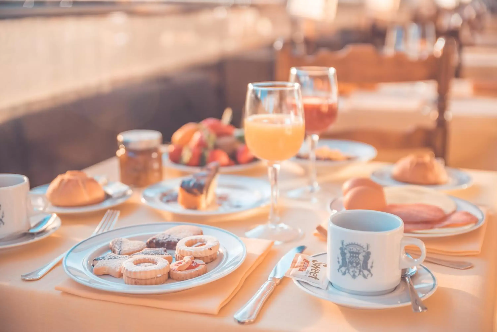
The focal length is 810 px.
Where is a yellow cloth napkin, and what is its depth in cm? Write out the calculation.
Pixel: (188, 296)
Opposite edges: (56, 289), (268, 252)
Apparent size = √((268 − 56)² + (289 − 252)²) = 215 px
Physical size ≈ 21.2 cm
Distance from the camera = focal length × physical size / apparent size = 810 × 21.2 / 215 = 79.9 cm
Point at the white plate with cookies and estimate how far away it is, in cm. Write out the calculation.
Pixel: (155, 258)
Opposite edges: (62, 264), (246, 251)
Apparent size = √((246 − 62)² + (264 − 251)²) = 184 px
Physical size ≈ 19.1 cm
Distance from the camera = focal length × physical size / apparent size = 810 × 19.1 / 184 = 84.1 cm
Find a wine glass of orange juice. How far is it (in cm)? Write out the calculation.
Pixel: (273, 143)
Opposite edges: (273, 81), (275, 243)
Apparent size = √((275 − 273)² + (243 − 81)²) = 162 px
Physical size ≈ 19.7 cm
Distance from the camera = focal length × physical size / apparent size = 810 × 19.7 / 162 = 98.5 cm
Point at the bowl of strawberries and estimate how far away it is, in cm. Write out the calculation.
Pixel: (208, 147)
Opposite edges: (168, 146), (261, 161)
Apparent size = √((261 − 168)² + (161 − 146)²) = 94 px
Physical size ≈ 15.0 cm
Distance from the camera = focal length × physical size / apparent size = 810 × 15.0 / 94 = 129.3 cm
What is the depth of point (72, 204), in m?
1.038
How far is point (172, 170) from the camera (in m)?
1.285
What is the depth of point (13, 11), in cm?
156.0
